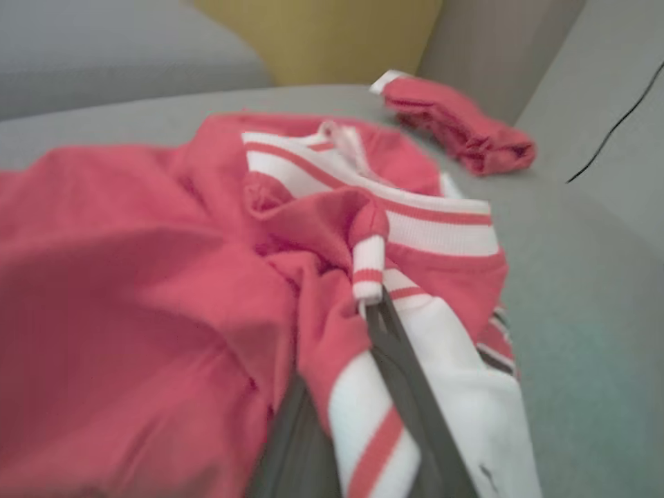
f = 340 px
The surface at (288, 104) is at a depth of 36.2cm.
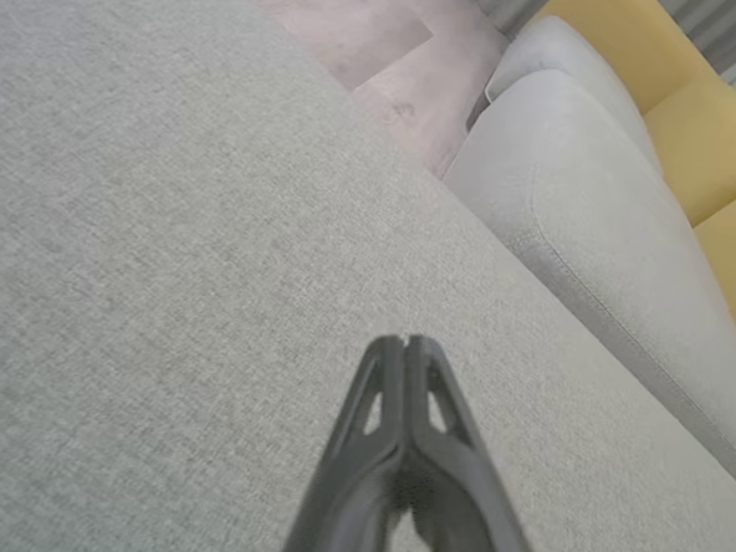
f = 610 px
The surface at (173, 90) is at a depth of 25.4cm.
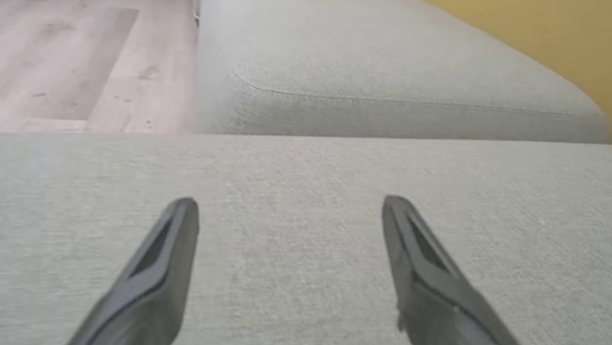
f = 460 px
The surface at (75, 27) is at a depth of 172.4cm.
